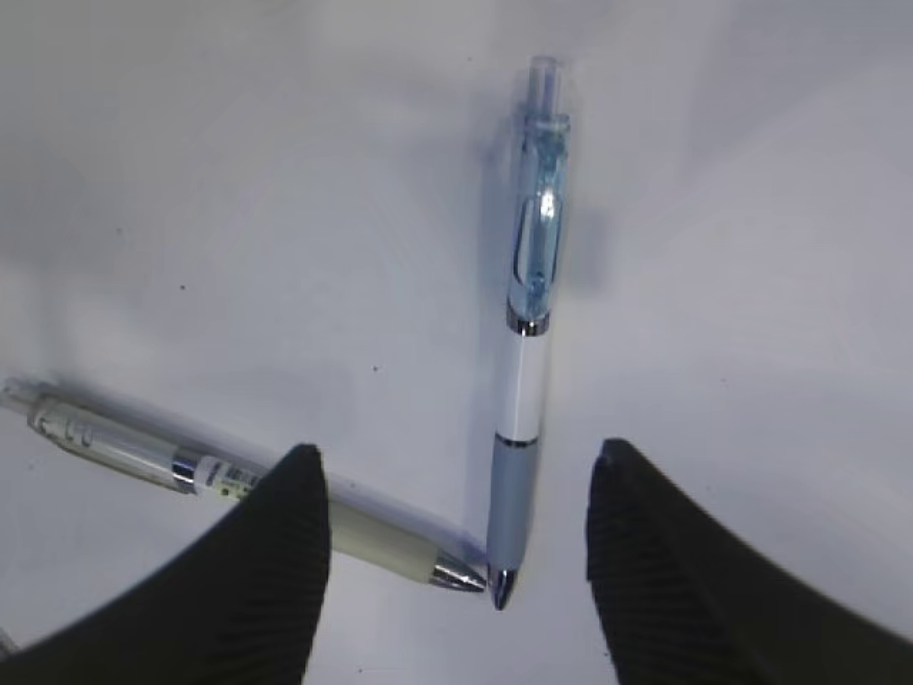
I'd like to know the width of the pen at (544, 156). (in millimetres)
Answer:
11mm
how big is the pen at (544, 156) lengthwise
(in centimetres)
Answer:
15.2cm
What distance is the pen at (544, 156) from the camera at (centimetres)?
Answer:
16.7cm
